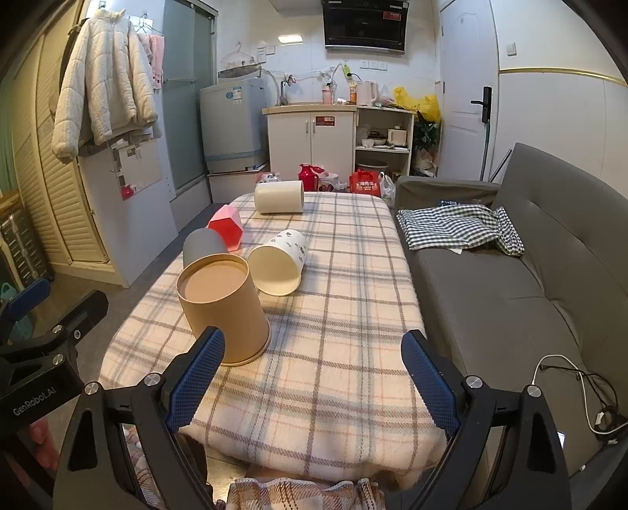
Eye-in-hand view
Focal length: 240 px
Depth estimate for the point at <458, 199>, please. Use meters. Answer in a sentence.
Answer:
Along the camera's viewing axis, the point at <458, 199> is 0.993 meters out.
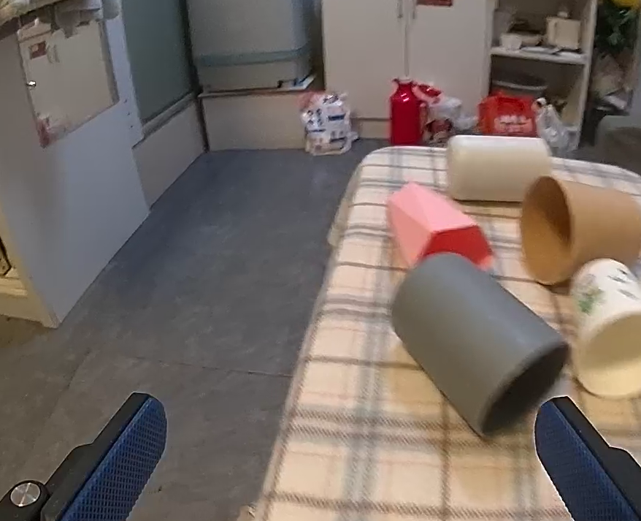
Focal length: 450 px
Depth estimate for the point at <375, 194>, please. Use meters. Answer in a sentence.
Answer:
Along the camera's viewing axis, the point at <375, 194> is 0.486 meters out.
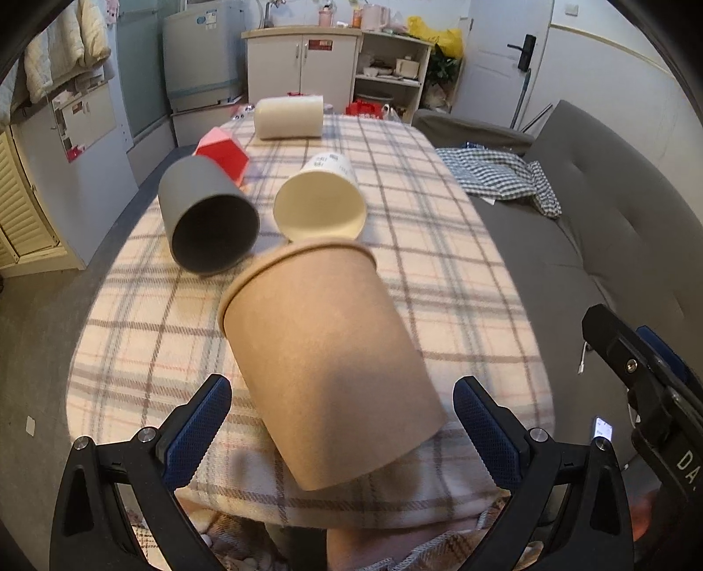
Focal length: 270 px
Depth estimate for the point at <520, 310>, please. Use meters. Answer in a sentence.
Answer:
Along the camera's viewing axis, the point at <520, 310> is 0.207 meters out.
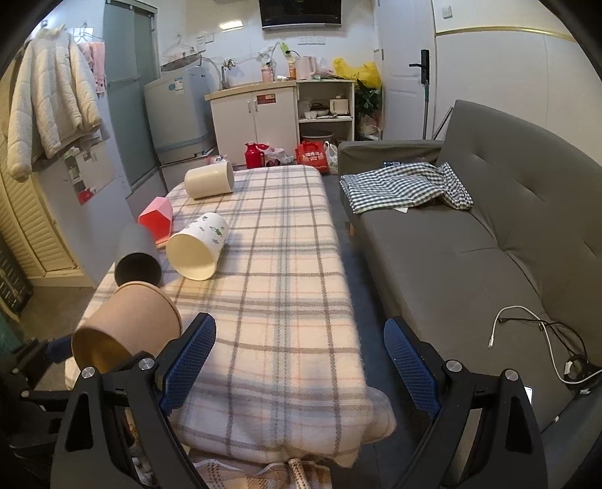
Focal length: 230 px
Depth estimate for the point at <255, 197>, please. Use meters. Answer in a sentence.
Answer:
Along the camera's viewing axis, the point at <255, 197> is 0.462 meters out.
